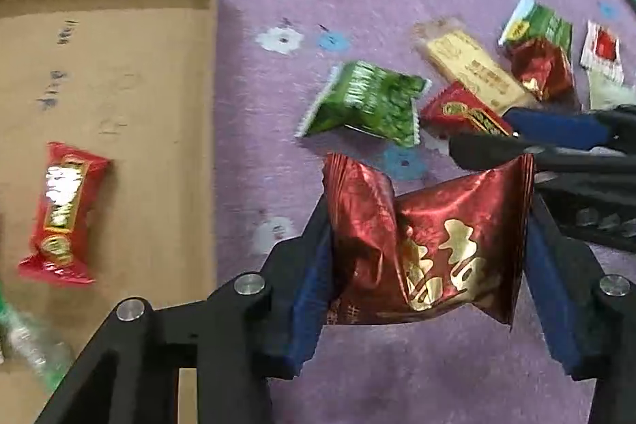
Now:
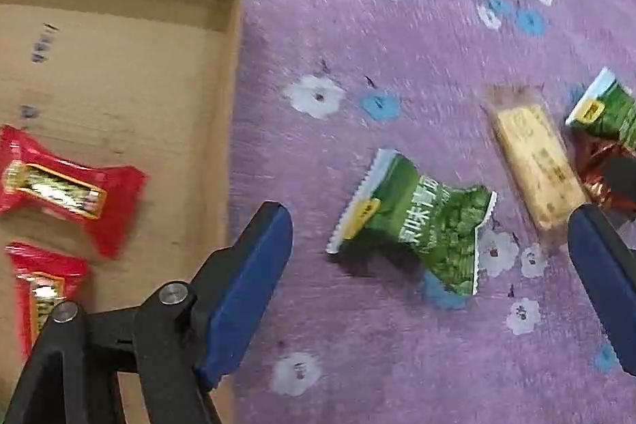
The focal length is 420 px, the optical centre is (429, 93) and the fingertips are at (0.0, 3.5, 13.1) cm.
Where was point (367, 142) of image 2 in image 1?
[324, 65]
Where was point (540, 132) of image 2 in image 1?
[467, 49]
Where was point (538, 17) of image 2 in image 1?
out of view
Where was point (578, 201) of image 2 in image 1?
[517, 95]
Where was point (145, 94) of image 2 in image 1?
[146, 54]
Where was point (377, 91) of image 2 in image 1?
[329, 33]
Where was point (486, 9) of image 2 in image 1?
out of view
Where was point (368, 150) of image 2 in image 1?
[325, 71]
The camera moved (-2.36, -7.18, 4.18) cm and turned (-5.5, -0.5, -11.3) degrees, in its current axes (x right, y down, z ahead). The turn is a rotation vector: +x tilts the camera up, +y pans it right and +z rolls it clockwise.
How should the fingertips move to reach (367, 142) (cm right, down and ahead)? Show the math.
In image 1: (324, 65)
Lens distortion: small
With the camera's turn undone = (324, 65) rotated by (5.5, 0.5, 11.3) degrees = (338, 4)
Parallax in y = 4 - 142 = -138 px
Pixels from centre = 4 - 93 = -89 px
Depth = (focal length × move down - pixels from centre × move ahead) / parallax = (420 × (-7.18) - (-89) × 4.18) / (-138) = (-3015.6 - (-372.02)) / (-138) = -2643.58 / (-138) = 19.2 cm
Right of the camera = (x - centre x) × depth / focal length = (367 - 429) × 19.2 / 420 = -2.8 cm
Down from the camera = (y - centre y) × depth / focal length = (142 - 93) × 19.2 / 420 = 2.2 cm
From the fingertips = (right, down, depth) - fingertips = (-2.8, 2.2, 19.2) - (0.0, 3.5, 13.1) = (-2.8, -1.3, 6.1) cm
Would closing now pinch that exact spot? no
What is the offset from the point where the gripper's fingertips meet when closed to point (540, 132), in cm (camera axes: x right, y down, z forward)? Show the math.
In image 1: (467, 49)
Lens distortion: small
With the camera's turn undone = (467, 49) rotated by (5.5, 0.5, 11.3) degrees = (483, 17)
Parallax in y = 17 - 132 = -115 px
Pixels from centre = 17 - 93 = -76 px
Depth = (focal length × move down - pixels from centre × move ahead) / parallax = (420 × (-7.18) - (-76) × 4.18) / (-115) = (-3015.6 - (-317.68)) / (-115) = -2697.92 / (-115) = 23.5 cm
Right of the camera ≈ 6.4 cm
Down from the camera ≈ 2.2 cm
From the fingertips = (right, down, depth) - fingertips = (6.4, 2.2, 23.5) - (0.0, 3.5, 13.1) = (6.4, -1.3, 10.4) cm
Would closing now pinch that exact spot? no
